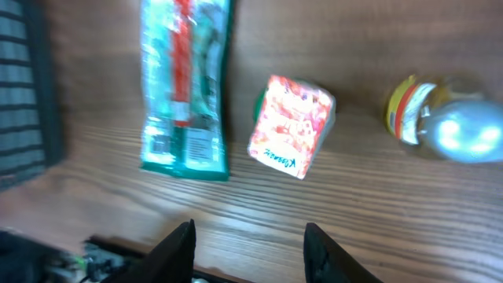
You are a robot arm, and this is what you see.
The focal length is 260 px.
Compared with the package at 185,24, which side edge of the frame is the bottle at 444,118 closer to, left or right?
right
If the bottle at 444,118 were packed so it is in the same image column as the package, would that mean pushing it left?
yes
Suppose a haze effect is added that grows stronger toward the bottom of the picture; which of the bottle at 444,118 or the package looks hazier?
the bottle
Would a depth camera at this viewpoint give the bottle at 444,118 a lesser depth reading than the package?
yes
Which of the bottle at 444,118 or the package would a wiper moving downward from the image's top border reach sooner?
the package
